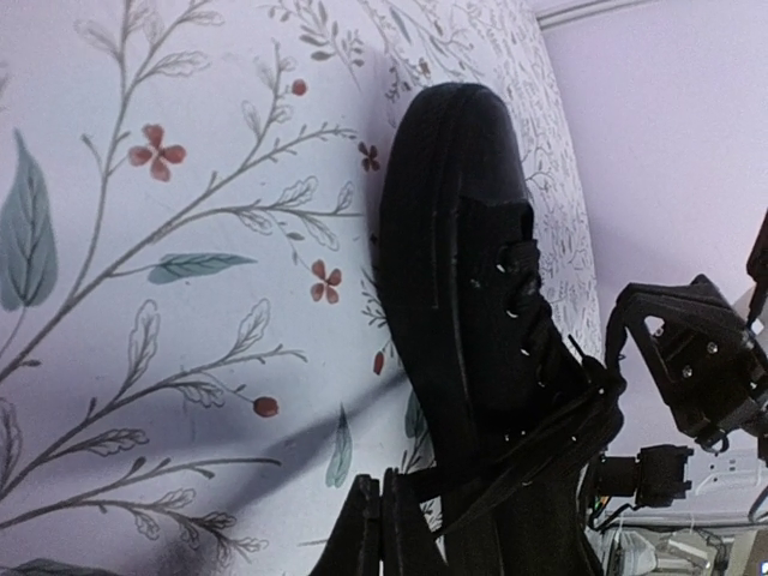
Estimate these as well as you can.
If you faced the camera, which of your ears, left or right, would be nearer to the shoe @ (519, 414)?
left
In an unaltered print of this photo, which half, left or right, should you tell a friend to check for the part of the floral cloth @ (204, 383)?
left
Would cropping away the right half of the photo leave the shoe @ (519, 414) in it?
no
